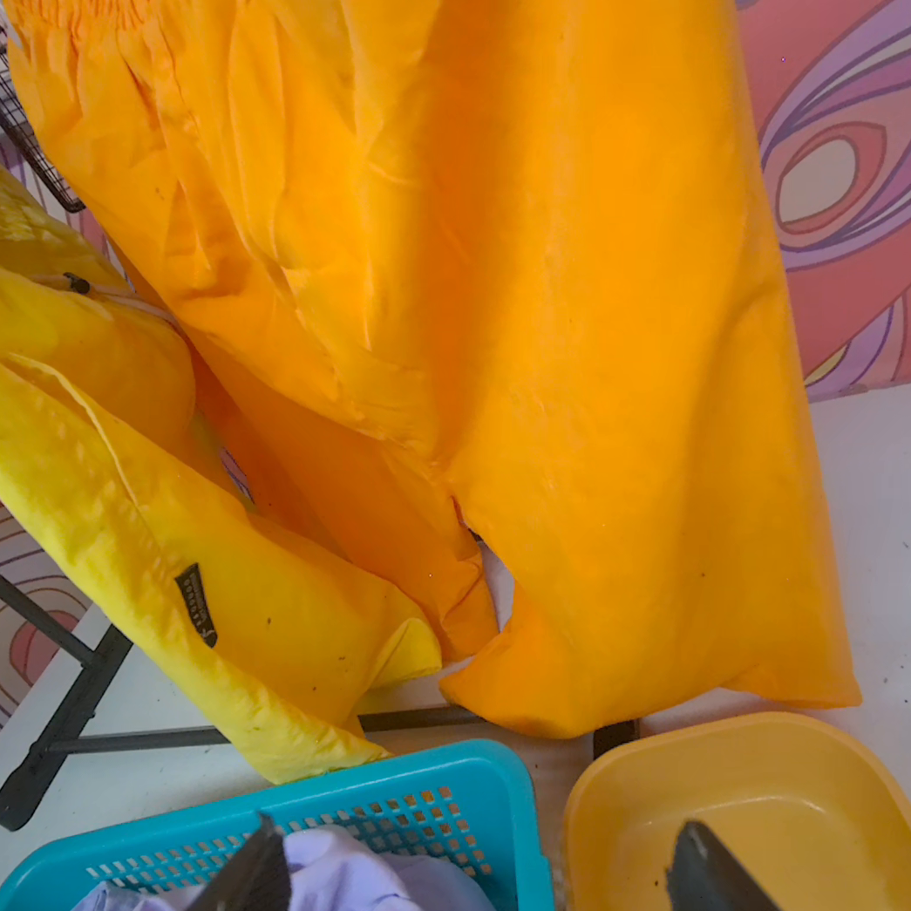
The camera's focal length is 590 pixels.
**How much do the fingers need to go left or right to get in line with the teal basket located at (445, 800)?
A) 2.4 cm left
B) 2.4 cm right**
A)

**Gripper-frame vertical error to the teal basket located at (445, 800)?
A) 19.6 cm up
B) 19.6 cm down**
B)

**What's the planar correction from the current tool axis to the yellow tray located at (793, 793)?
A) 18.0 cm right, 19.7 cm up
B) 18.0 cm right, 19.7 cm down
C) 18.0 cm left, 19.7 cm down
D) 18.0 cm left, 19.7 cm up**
B)

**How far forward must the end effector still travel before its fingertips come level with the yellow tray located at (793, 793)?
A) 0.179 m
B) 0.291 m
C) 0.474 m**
A)

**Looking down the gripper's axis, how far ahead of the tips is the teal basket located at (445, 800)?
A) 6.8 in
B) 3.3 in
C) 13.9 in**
A)

